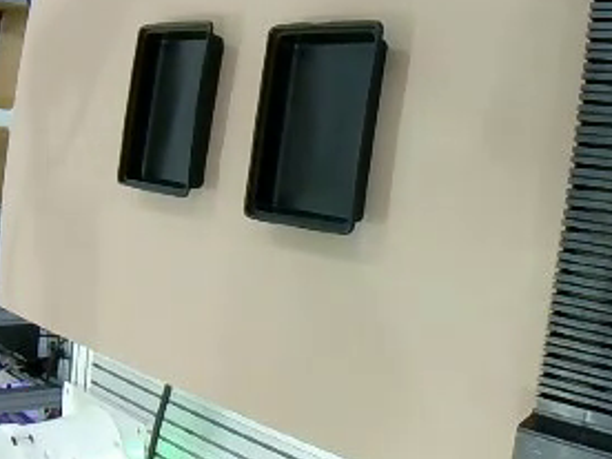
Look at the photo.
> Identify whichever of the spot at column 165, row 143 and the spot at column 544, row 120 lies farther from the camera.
The spot at column 165, row 143.
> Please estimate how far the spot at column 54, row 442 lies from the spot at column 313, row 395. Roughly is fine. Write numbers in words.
Fifty-five centimetres.
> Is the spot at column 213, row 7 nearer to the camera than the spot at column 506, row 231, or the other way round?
The spot at column 506, row 231.
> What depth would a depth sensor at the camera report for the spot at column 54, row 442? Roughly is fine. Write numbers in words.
One hundred twelve centimetres.
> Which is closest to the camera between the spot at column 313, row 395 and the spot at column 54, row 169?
The spot at column 313, row 395.
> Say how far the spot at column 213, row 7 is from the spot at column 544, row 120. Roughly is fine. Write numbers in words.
Forty-three centimetres.
